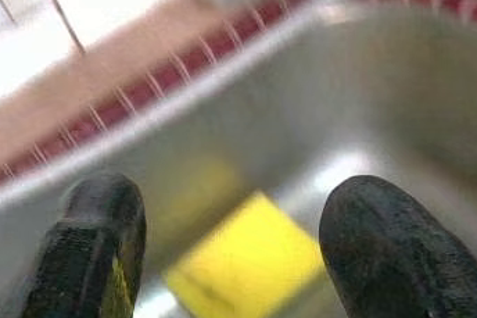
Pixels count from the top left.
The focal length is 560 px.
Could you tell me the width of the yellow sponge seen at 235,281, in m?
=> Roughly 0.093 metres.
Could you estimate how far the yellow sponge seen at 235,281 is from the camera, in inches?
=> Roughly 14.8 inches.
